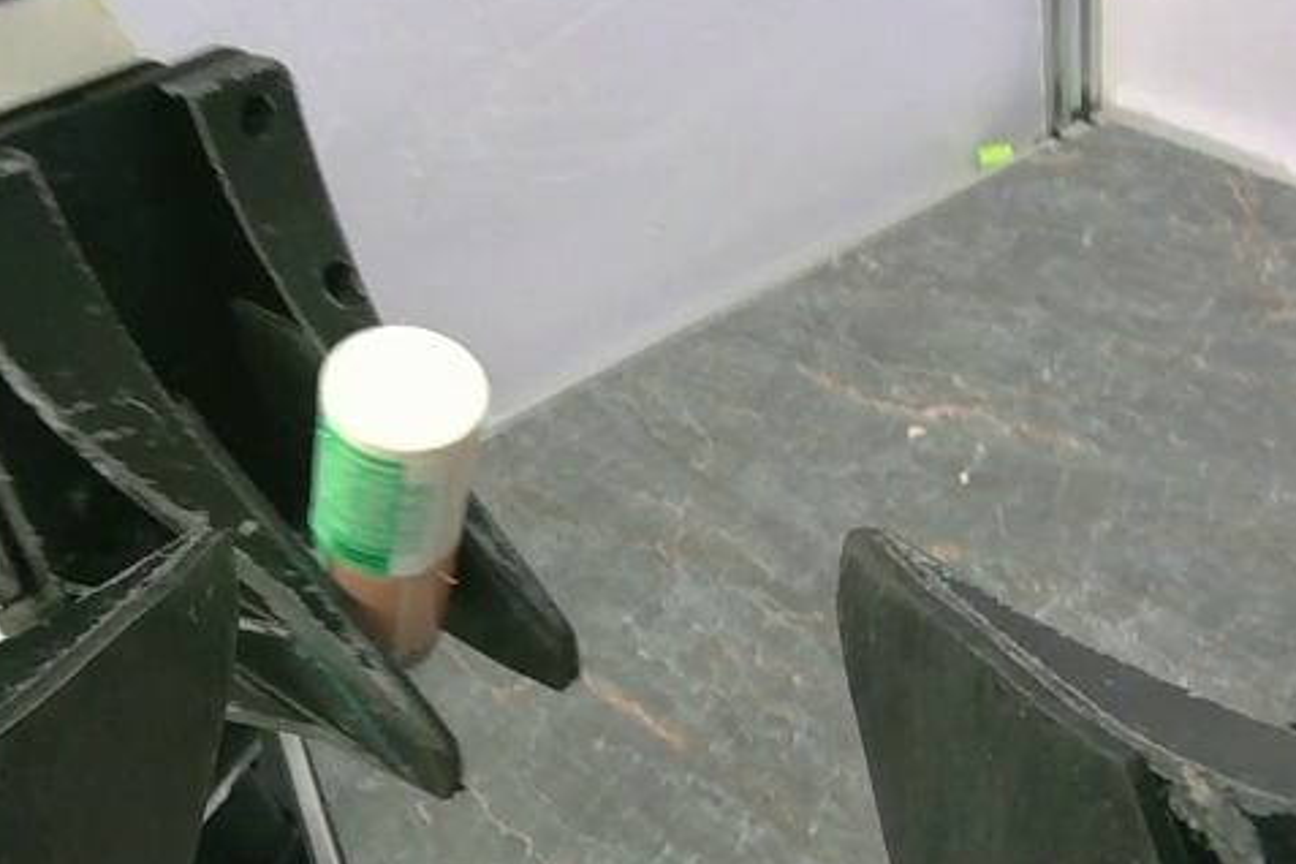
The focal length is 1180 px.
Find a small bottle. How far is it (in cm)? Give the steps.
Location: (400, 381)
Edge pixels: (312, 478), (465, 506)
Span in pixels = sqrt((465 - 312)^2 + (506 - 478)^2) = 156 px
Real span: about 2.3 cm
Distance = focal length * real span / span in pixels = 1180 * 2.3 / 156 = 17.4 cm
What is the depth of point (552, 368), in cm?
88.3
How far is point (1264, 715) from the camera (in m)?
0.485
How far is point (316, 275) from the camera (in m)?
0.210
